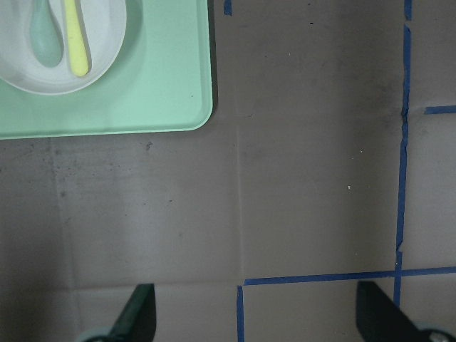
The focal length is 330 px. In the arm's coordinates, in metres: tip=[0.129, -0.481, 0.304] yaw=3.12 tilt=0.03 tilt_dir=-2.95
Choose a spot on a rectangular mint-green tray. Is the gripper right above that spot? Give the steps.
Rectangular mint-green tray: at (155, 89)
Spot straight below the gripper: (233, 192)
Error right in the image ~ -0.099 m
Error up in the image ~ 0.143 m
Image right, in the arm's axes = (cos(yaw), sin(yaw)) = (cos(3.12), sin(3.12)) = (-1.000, 0.022)
Image up, in the arm's axes = (-sin(yaw), cos(yaw)) = (-0.022, -1.000)
Move = error right * image right + error up * image up = -0.099 * (-1.000, 0.022) + 0.143 * (-0.022, -1.000) = (0.096, -0.145) m
Goal = tip + move = (0.129, -0.481) + (0.096, -0.145) = (0.225, -0.626) m
Distance to move = sqrt(0.096**2 + (-0.145)**2) = 0.174 m
Lined up (within 0.02 m)? 0.174 >= 0.02, so no
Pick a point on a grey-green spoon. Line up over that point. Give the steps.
Grey-green spoon: at (46, 38)
Spot straight below the gripper: (233, 192)
Error right in the image ~ -0.234 m
Error up in the image ~ 0.209 m
Image right, in the arm's axes = (cos(yaw), sin(yaw)) = (cos(3.12), sin(3.12)) = (-1.000, 0.022)
Image up, in the arm's axes = (-sin(yaw), cos(yaw)) = (-0.022, -1.000)
Move = error right * image right + error up * image up = -0.234 * (-1.000, 0.022) + 0.209 * (-0.022, -1.000) = (0.229, -0.214) m
Goal = tip + move = (0.129, -0.481) + (0.229, -0.214) = (0.358, -0.695) m
Distance to move = sqrt(0.229**2 + (-0.214)**2) = 0.313 m
Lined up before moving (within 0.02 m)? 0.313 >= 0.02, so no
